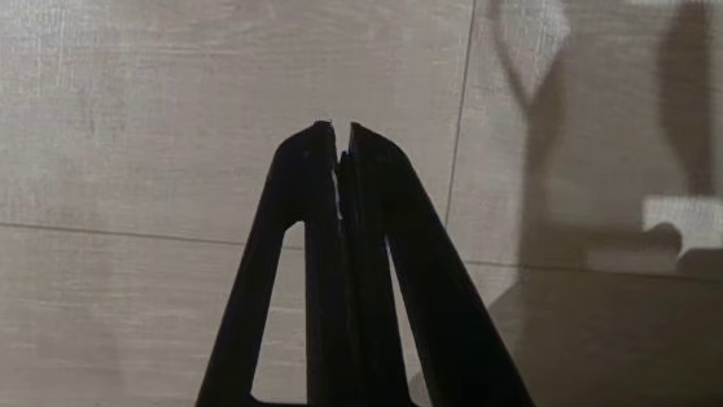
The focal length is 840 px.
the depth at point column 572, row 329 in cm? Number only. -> 54.8
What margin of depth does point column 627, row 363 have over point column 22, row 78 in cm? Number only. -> 7.6
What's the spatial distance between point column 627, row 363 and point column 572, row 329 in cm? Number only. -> 4.3
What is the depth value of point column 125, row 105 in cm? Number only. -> 48.9
